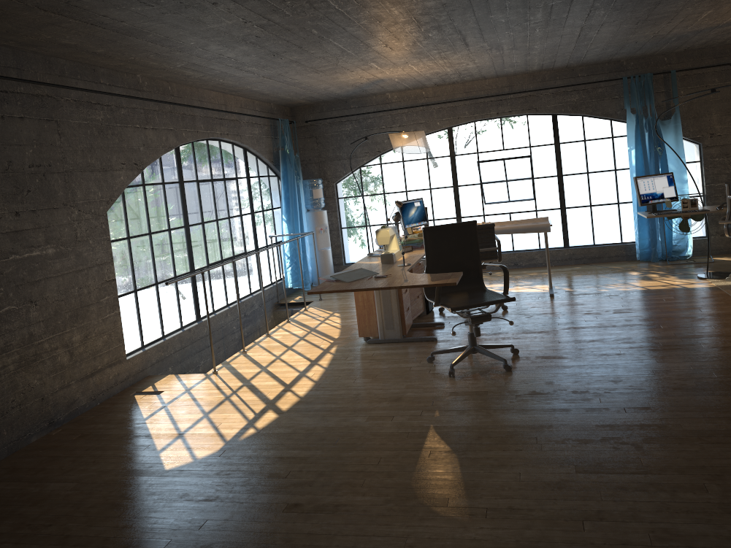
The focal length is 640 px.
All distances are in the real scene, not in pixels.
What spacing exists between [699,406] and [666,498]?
1048 mm

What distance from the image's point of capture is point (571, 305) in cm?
619

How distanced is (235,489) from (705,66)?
7342 mm

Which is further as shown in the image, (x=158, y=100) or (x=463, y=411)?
(x=158, y=100)

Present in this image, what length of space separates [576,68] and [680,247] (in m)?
2.54

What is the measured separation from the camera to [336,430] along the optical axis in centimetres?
382

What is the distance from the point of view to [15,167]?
161 inches

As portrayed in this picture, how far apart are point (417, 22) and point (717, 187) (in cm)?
511

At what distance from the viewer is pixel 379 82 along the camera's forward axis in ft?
24.3

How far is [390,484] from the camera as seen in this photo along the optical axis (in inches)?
122

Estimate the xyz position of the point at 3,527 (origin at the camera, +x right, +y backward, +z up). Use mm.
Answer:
(-1684, -3120, -1171)

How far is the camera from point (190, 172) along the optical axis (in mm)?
31015

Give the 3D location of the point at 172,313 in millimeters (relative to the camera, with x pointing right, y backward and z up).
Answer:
(-5988, -20222, -1210)

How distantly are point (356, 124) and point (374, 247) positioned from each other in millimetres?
15835

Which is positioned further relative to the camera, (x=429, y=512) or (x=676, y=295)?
(x=676, y=295)

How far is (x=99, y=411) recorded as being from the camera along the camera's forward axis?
4.62 m

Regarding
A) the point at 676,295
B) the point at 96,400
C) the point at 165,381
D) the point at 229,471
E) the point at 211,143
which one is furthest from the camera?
the point at 211,143

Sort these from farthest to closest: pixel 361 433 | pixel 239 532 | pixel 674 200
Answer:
1. pixel 674 200
2. pixel 361 433
3. pixel 239 532

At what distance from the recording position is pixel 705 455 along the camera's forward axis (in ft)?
9.95

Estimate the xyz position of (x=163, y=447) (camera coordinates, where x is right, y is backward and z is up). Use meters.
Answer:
(-1.17, -3.85, -1.00)

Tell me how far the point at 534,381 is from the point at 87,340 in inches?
123

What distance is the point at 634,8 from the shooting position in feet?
16.1
